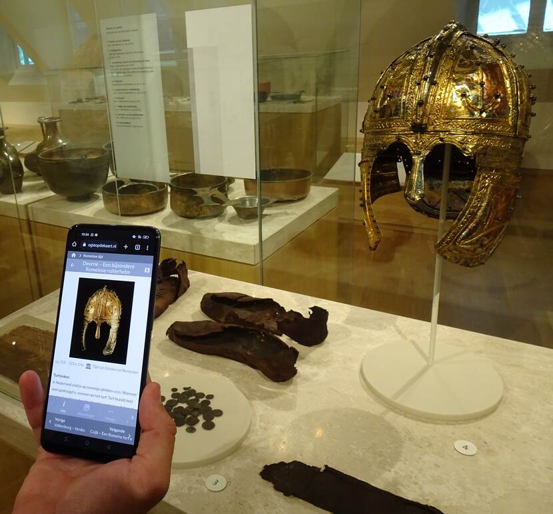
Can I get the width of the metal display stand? I'd put it at 14.3cm.
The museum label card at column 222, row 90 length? close to 25.7cm
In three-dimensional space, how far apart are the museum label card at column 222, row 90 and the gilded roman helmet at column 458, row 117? Just about 51.8cm.
